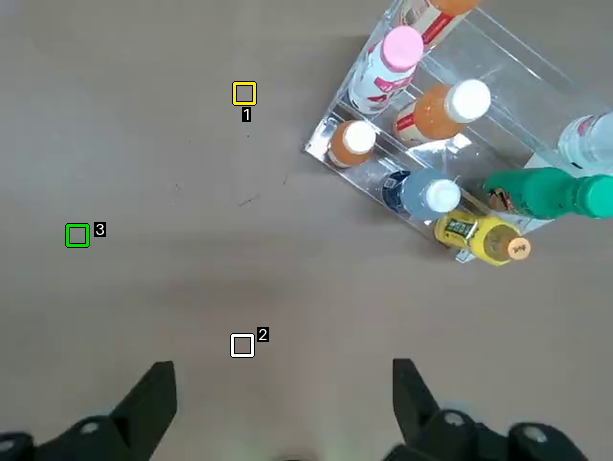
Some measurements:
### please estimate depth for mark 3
26.5 inches

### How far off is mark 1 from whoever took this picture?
25.2 inches

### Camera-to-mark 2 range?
27.6 inches

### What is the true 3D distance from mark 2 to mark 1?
18.1 inches

